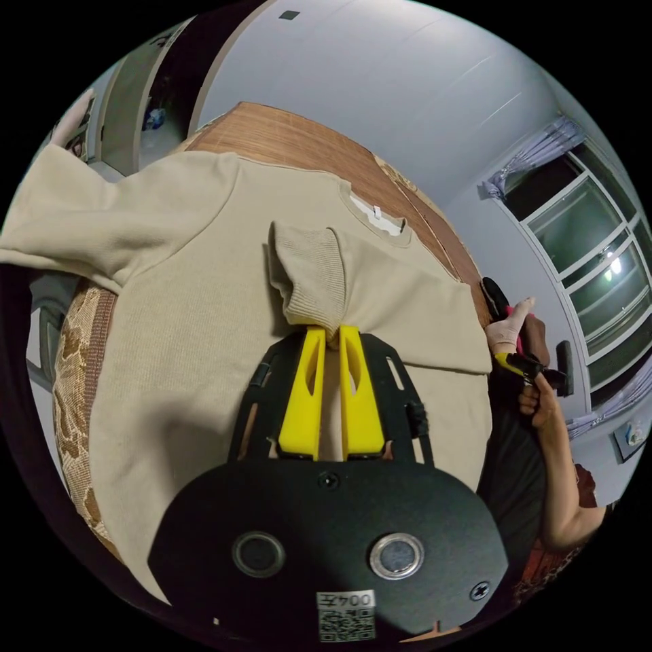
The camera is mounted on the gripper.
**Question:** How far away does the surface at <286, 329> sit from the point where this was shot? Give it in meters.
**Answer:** 0.159m.

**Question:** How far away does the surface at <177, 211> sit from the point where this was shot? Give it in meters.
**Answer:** 0.128m.

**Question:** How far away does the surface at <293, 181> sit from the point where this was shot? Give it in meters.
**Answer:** 0.255m.

